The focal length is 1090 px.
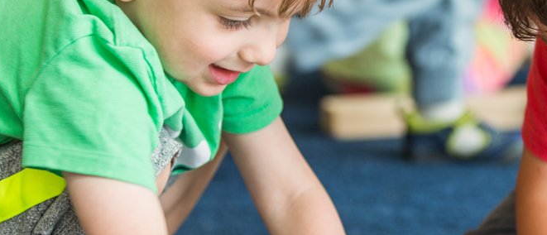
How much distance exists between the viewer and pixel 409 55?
173cm

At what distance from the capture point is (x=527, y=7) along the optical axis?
2.32 feet

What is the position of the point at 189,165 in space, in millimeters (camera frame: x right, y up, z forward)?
(-66, -39, 874)

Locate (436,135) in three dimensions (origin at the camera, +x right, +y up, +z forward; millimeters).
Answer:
(256, -28, 1698)

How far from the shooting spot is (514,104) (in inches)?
75.7

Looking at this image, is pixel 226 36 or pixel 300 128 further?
pixel 300 128

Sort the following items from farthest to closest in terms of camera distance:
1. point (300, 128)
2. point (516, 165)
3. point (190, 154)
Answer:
point (300, 128), point (516, 165), point (190, 154)

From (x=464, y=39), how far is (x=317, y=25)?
24 centimetres

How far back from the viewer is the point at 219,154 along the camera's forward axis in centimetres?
94

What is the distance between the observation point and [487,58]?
2.09 meters

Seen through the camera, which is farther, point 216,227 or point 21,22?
point 216,227

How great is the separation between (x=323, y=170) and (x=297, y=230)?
0.78 meters

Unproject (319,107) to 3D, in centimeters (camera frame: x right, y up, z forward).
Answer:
(9, 2, 217)

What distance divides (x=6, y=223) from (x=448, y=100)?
1.06m

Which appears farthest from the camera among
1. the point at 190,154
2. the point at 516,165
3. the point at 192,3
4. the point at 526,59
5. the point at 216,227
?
the point at 526,59

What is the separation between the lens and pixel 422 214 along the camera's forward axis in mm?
1366

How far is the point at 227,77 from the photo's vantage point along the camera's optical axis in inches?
30.0

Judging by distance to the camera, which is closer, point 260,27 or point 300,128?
point 260,27

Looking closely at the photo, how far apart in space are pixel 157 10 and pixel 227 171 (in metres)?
0.92

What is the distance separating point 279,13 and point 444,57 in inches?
40.2

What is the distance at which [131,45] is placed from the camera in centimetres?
70

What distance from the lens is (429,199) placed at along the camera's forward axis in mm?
1446

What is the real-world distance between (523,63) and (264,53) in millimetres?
1927
